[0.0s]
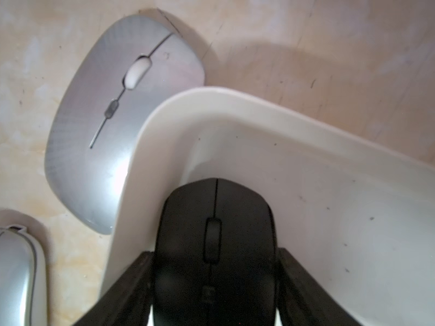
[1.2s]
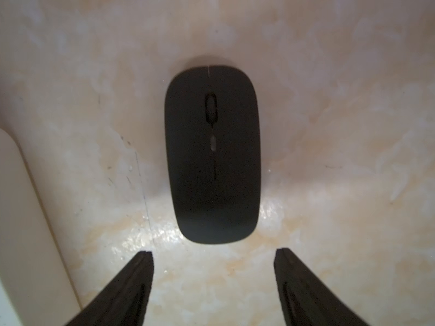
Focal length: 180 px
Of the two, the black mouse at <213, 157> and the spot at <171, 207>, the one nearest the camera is the black mouse at <213, 157>.
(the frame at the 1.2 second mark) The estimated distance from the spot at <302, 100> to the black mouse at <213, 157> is 75 mm.
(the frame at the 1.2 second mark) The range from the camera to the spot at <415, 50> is 127 mm.
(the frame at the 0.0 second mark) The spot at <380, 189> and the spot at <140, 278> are 112 mm apart.
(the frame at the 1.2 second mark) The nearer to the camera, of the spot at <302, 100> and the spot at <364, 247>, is the spot at <302, 100>.
